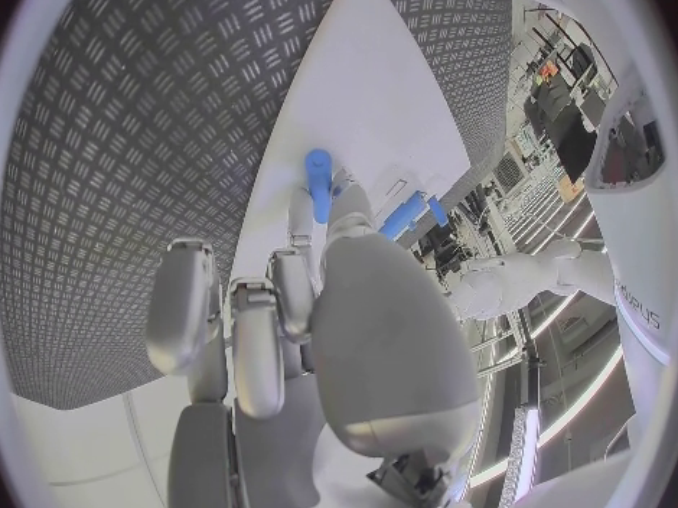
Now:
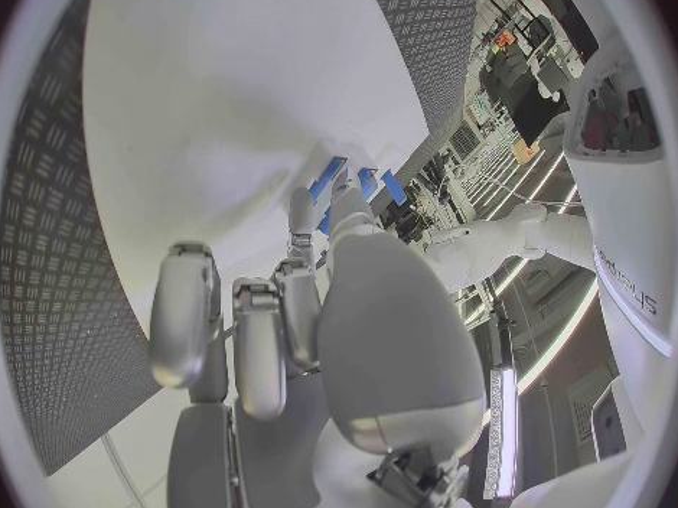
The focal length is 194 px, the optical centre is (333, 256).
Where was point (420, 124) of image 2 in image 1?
[461, 153]
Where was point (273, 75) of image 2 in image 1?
[363, 114]
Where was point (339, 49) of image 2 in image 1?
[404, 99]
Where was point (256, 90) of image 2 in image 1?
[351, 122]
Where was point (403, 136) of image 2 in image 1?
[446, 165]
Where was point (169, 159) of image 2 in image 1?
[290, 154]
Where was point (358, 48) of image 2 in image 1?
[416, 98]
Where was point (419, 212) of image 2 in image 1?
[458, 243]
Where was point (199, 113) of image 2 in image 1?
[317, 129]
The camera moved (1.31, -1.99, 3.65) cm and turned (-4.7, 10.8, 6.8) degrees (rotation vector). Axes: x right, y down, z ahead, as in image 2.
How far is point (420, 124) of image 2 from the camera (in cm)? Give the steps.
In image 1: (461, 153)
Lens distortion: too large to triangulate
Depth: about 23.2 cm
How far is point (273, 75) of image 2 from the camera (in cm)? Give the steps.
In image 1: (363, 114)
Lens distortion: too large to triangulate
Depth: about 6.0 cm
